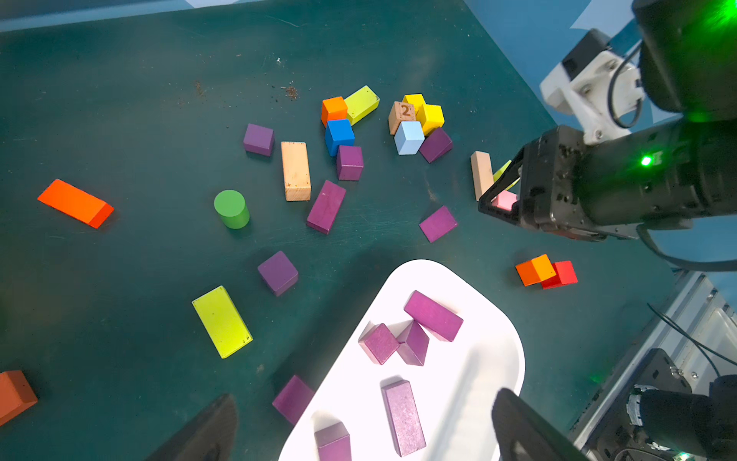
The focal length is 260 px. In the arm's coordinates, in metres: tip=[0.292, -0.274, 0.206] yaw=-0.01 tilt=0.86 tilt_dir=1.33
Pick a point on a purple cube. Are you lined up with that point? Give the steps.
Purple cube: pixel (328, 202)
Where the gripper would land if lowered vertically: (317, 368)
Gap right in the image ≈ 0.001 m
Gap up in the image ≈ 0.171 m
Image right, in the arm's axes = (cos(yaw), sin(yaw)) = (cos(-0.01), sin(-0.01)) = (1.000, -0.010)
Image up, in the arm's axes = (-sin(yaw), cos(yaw)) = (0.010, 1.000)
Move = gap right × image right + gap up × image up = 0.001 × (1.000, -0.010) + 0.171 × (0.010, 1.000) = (0.003, 0.171) m
Goal = tip + move = (0.292, -0.274) + (0.003, 0.171) = (0.295, -0.103) m
Distance to move = √(0.003² + 0.171²) = 0.171 m
Lined up (within 0.02 m)? 0.171 ≥ 0.02, so no
